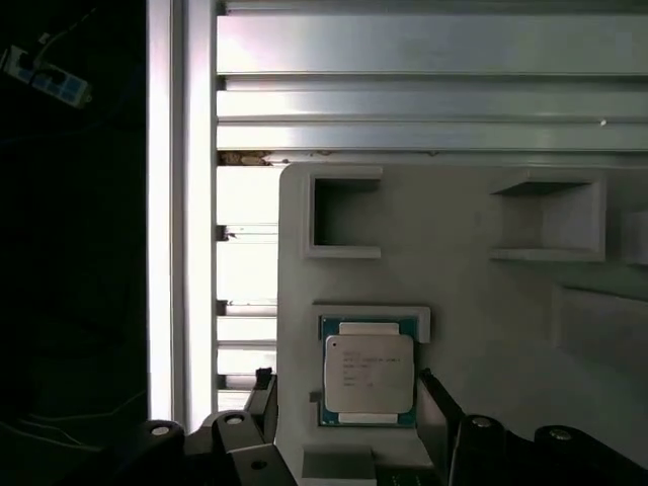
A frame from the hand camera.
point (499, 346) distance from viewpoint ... 0.20 m
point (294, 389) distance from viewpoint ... 0.21 m
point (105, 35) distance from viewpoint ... 1.02 m
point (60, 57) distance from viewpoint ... 1.02 m
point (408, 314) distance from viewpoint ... 0.19 m
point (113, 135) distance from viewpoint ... 1.03 m
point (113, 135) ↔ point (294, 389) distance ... 1.04 m
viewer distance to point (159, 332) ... 0.21 m
